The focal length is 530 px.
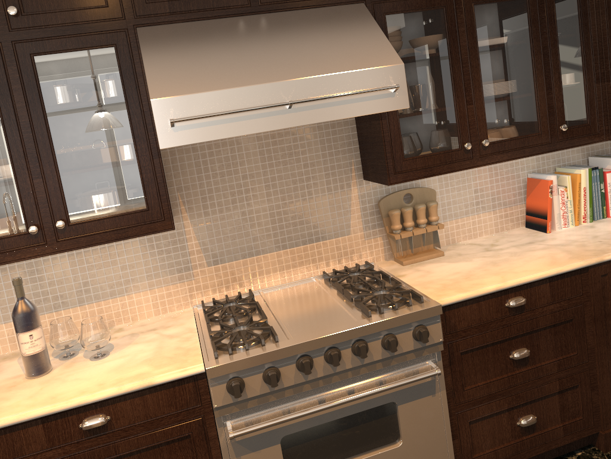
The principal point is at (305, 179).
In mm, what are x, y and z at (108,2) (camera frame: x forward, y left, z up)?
(1955, 732, 656)

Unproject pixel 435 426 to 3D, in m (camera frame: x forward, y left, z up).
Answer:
(2.13, -0.52, -0.99)

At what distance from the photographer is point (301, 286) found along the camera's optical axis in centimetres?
249

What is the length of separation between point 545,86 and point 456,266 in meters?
0.95

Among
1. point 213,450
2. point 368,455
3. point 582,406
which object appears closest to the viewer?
point 213,450

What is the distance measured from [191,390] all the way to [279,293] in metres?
0.68

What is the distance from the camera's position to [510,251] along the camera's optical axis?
2523mm

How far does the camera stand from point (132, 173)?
204 cm

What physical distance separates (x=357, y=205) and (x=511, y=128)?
31.9 inches

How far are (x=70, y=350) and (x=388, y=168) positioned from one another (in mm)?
1535

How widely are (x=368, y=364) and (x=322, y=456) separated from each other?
1.32 feet

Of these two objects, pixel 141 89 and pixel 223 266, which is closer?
pixel 141 89

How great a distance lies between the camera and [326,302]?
224 cm

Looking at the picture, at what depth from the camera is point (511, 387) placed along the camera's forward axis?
2235 millimetres

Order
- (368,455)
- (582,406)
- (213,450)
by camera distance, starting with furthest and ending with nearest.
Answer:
(582,406), (368,455), (213,450)

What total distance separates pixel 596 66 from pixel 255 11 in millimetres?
1687

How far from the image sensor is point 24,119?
192cm

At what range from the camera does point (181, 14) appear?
2028mm

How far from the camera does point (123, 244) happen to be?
233 cm

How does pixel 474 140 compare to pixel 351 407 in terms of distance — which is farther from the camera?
pixel 474 140

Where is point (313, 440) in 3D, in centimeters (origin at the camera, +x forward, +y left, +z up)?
(200, -3, -99)

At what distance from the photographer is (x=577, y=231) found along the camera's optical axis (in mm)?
2660

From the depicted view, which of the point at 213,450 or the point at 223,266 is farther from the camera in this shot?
the point at 223,266
